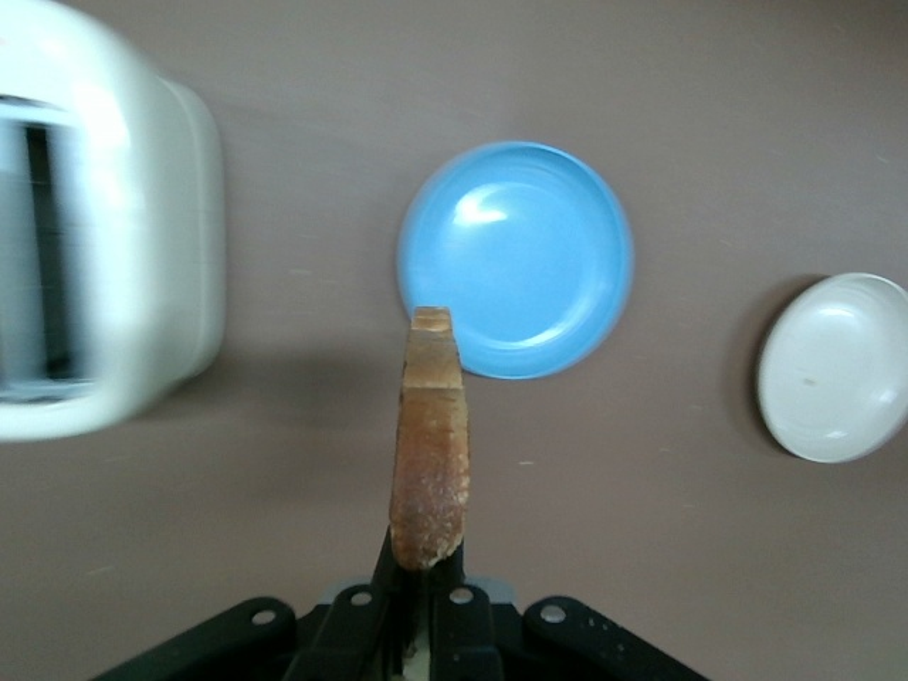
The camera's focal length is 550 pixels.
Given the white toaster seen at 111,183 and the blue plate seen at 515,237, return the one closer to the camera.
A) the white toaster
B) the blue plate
A) the white toaster

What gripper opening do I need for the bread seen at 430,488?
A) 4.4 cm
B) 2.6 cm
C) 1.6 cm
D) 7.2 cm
C) 1.6 cm

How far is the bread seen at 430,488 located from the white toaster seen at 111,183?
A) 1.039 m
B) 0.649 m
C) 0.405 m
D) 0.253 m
D) 0.253 m

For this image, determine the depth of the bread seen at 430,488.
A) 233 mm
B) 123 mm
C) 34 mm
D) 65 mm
B) 123 mm

